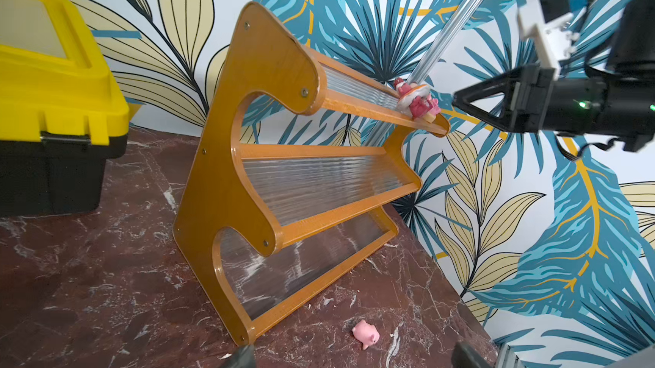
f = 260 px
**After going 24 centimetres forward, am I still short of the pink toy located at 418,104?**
Yep.

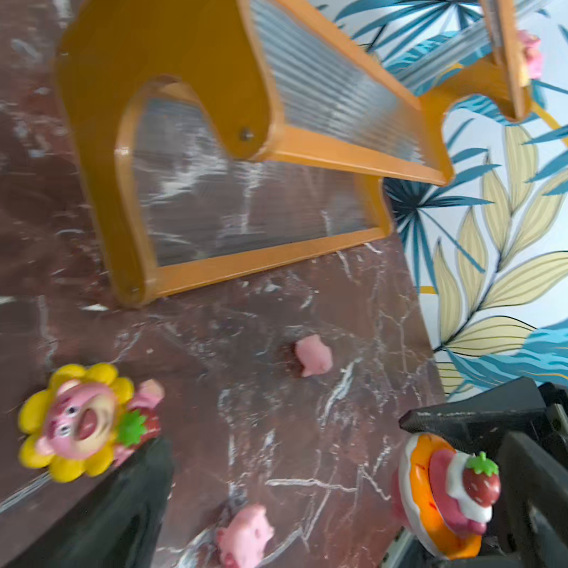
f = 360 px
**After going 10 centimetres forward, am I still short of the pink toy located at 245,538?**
Nope.

